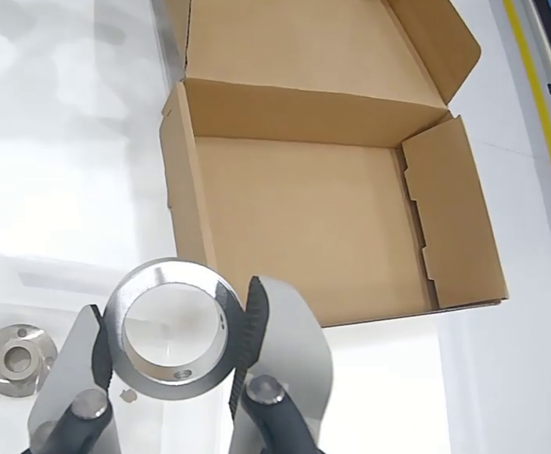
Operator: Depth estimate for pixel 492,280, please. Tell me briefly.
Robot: Maybe 0.416 m.
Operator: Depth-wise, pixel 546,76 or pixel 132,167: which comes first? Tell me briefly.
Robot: Looks like pixel 132,167.
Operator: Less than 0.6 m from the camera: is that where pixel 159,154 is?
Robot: yes
